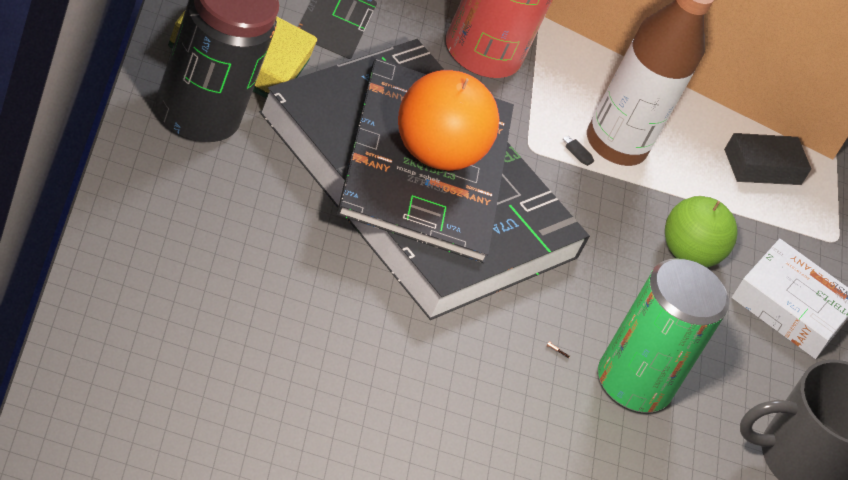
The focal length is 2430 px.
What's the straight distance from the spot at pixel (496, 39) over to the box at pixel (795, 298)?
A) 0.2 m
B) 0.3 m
B
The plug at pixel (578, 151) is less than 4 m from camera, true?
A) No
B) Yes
B
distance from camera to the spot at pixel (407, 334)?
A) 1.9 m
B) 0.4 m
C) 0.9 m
A
